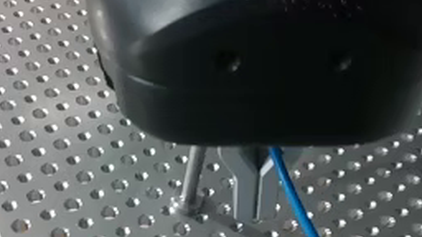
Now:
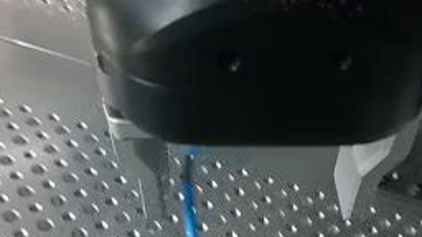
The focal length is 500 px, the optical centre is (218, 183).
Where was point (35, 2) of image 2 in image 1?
out of view
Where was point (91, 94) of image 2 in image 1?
out of view
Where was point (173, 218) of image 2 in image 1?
hidden
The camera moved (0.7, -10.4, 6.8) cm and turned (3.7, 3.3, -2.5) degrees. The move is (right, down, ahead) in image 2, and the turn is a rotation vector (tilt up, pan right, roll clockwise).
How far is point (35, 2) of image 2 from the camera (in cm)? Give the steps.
In image 1: out of view, so can't triangulate
Depth by eye ≈ 43.9 cm
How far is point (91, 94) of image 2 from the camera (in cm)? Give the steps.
In image 1: out of view, so can't triangulate
Depth by eye ≈ 37.8 cm
